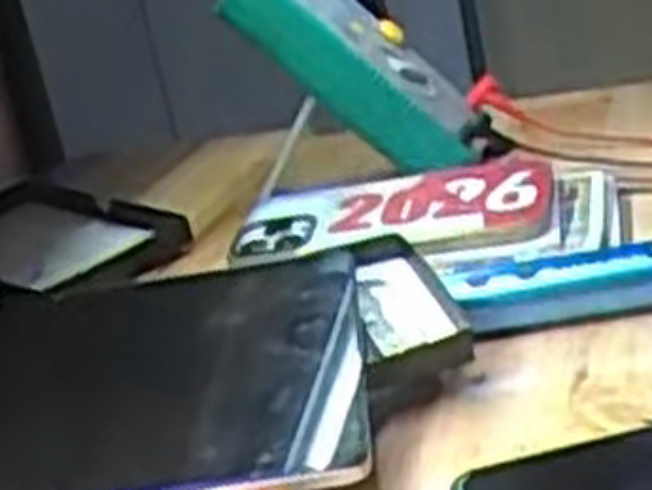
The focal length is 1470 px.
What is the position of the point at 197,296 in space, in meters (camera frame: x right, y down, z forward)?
(-0.053, 0.021, 0.617)

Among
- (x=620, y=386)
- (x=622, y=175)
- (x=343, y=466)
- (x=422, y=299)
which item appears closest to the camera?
(x=343, y=466)

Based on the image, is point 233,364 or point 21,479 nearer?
point 233,364

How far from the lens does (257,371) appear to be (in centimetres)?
56.7

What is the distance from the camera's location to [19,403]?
0.721 m

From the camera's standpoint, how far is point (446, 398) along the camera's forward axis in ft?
1.951

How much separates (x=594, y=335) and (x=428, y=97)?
0.262 meters

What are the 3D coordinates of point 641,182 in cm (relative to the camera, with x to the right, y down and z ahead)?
(17.3, -3.5, 79.9)

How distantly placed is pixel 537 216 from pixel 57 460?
268mm

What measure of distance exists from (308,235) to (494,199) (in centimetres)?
9.5

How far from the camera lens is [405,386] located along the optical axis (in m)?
0.571

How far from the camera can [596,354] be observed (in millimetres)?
629

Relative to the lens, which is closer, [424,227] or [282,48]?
[424,227]

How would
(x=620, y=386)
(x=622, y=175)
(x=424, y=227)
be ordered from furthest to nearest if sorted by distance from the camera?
(x=622, y=175) > (x=424, y=227) > (x=620, y=386)

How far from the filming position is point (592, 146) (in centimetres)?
89.3

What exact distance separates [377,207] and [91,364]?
17.0 centimetres

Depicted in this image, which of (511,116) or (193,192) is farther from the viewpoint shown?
(193,192)

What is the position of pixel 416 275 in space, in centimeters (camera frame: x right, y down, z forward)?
(4.0, 1.3, 64.8)

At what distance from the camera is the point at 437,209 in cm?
73.7

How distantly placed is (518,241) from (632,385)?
0.159 metres

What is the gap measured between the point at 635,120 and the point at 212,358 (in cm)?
42.3

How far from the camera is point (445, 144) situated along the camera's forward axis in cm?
84.0

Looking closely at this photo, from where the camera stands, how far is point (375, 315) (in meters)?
0.618
